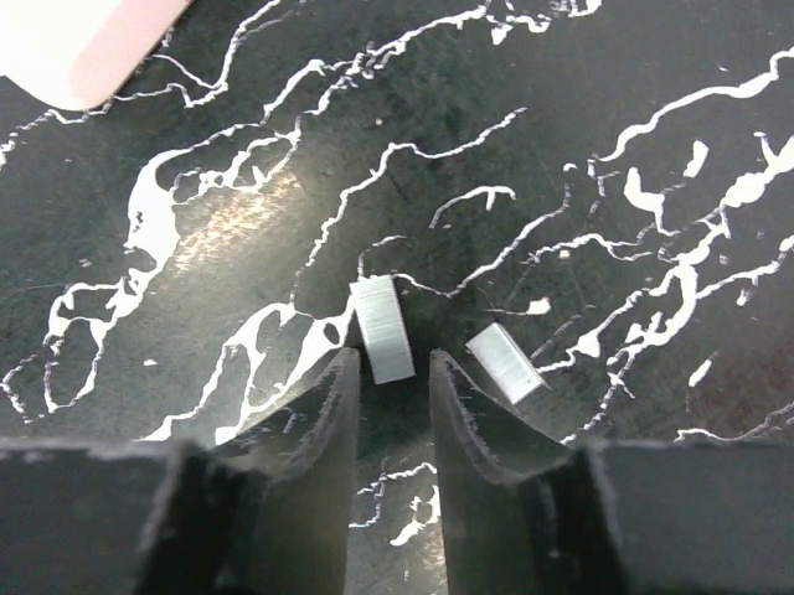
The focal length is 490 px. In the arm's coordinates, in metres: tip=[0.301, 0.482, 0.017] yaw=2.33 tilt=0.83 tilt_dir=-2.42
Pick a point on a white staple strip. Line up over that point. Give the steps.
White staple strip: pixel (374, 294)
Going straight down, the gripper lands at: (395, 363)
Gap right in the picture ≈ -0.007 m
Gap up in the picture ≈ 0.022 m
Picture right, in the arm's axes = (cos(yaw), sin(yaw)) = (cos(2.33), sin(2.33)) = (-0.688, 0.725)
Picture up, in the arm's axes = (-sin(yaw), cos(yaw)) = (-0.725, -0.688)
Move = gap right × picture right + gap up × picture up = -0.007 × (-0.688, 0.725) + 0.022 × (-0.725, -0.688) = (-0.011, -0.020) m
Target = tip + move = (0.301, 0.482) + (-0.011, -0.020) = (0.290, 0.462) m
Length of the move = √((-0.011)² + (-0.020)²) = 0.023 m
Lined up already (within 0.02 m)? 0.023 ≥ 0.02, so no
